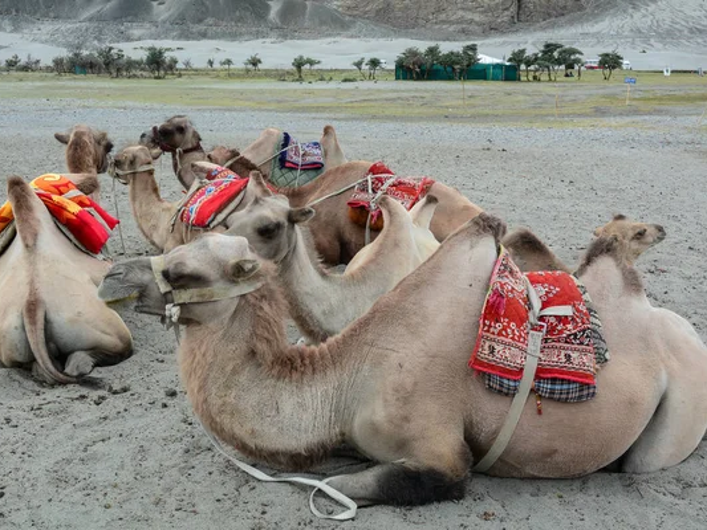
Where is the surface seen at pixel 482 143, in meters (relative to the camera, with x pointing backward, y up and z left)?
(-20.12, 2.78, -2.94)

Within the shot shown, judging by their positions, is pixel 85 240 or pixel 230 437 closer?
pixel 230 437

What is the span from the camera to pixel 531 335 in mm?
4120

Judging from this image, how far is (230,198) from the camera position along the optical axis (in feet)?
20.5

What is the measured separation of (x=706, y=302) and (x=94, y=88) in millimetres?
46961

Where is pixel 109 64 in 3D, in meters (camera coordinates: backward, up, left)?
(-75.14, 17.24, 20.93)

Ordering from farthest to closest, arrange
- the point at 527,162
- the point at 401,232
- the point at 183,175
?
the point at 527,162 > the point at 183,175 > the point at 401,232

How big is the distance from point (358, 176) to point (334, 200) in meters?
0.33

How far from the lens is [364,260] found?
19.7 feet

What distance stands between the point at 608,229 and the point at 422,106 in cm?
3122

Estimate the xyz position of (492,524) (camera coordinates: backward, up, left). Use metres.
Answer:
(-4.01, -1.18, -0.64)

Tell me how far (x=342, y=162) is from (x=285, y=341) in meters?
5.26

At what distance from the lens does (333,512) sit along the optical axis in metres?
4.03

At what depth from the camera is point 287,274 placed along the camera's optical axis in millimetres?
5380

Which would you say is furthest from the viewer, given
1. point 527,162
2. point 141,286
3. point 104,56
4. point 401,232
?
point 104,56

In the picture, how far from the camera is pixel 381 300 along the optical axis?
431 centimetres

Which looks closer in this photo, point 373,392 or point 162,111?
point 373,392

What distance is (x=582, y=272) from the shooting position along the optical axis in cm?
460

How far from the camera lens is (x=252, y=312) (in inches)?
160

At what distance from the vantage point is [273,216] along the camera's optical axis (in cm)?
534

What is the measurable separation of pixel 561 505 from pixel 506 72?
233 feet

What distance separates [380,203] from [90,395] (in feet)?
7.73

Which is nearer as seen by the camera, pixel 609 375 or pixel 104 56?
pixel 609 375
